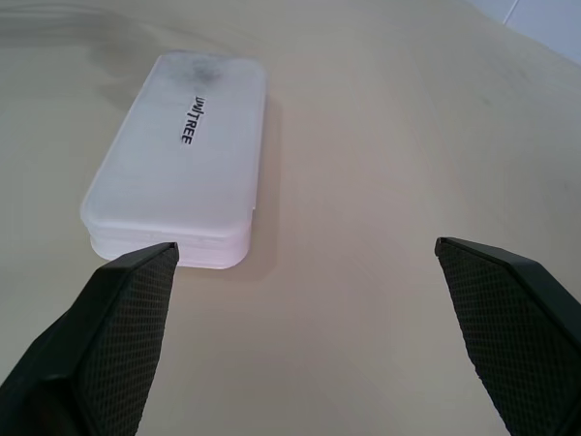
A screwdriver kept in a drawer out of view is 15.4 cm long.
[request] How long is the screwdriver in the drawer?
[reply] The screwdriver is 15.4 cm long.
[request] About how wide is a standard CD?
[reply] About 12 cm across.
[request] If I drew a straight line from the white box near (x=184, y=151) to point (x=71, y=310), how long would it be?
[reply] 6 in
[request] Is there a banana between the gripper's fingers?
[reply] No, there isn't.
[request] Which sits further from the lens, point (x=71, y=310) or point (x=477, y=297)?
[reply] Point (x=477, y=297)
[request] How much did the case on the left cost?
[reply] The photo can't show that.
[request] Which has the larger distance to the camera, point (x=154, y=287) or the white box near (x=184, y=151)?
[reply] The white box near (x=184, y=151)
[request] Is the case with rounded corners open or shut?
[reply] Shut.
